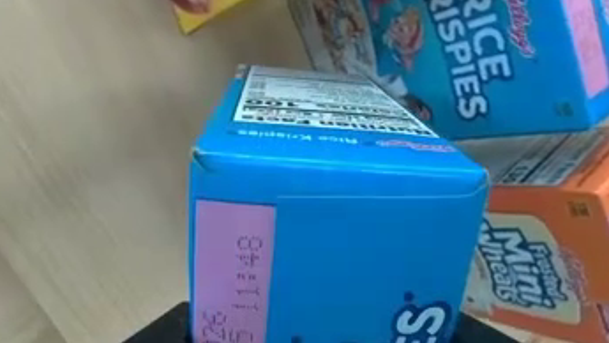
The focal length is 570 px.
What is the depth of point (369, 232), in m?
0.082
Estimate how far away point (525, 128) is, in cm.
18.6
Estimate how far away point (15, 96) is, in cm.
20.2
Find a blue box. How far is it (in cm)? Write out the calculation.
Pixel: (334, 315)
Opposite edges: (189, 293), (461, 308)
Apparent size = √((461 − 189)² + (308 − 293)²) = 272 px
Actual size ≈ 4.1 cm
Distance from the camera = focal length × actual size / apparent size = 570 × 4.1 / 272 = 8.6 cm
